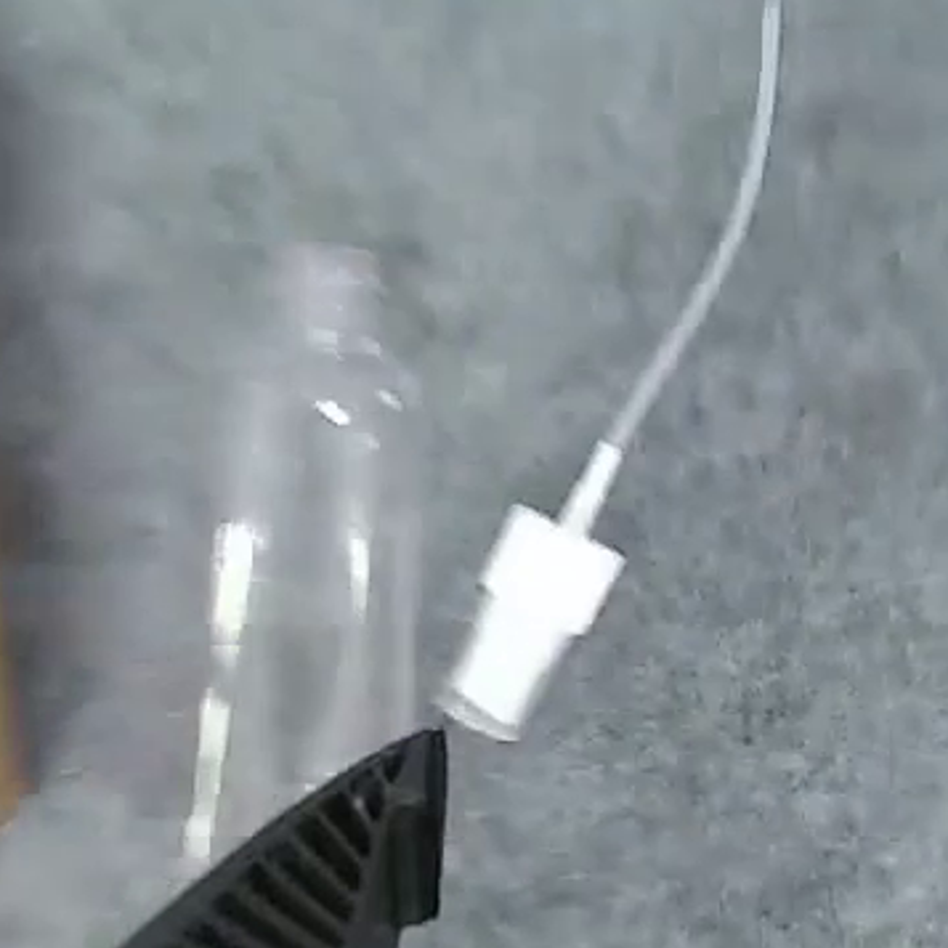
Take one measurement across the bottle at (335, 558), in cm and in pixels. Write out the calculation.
Physical size ~ 4.2 cm
Endpoints: (213, 547), (419, 566)
Apparent size = sqrt((419 - 213)**2 + (566 - 547)**2) = 207 px
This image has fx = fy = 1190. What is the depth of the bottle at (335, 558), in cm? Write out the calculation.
Depth = focal length * physical size / apparent size = 1190 * 4.2 / 207 = 24.1 cm
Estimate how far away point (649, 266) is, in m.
0.25
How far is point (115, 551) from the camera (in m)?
0.24
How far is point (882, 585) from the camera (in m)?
0.25
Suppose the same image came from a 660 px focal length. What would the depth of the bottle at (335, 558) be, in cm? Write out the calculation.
Depth = focal length * physical size / apparent size = 660 * 4.2 / 207 = 13.4 cm
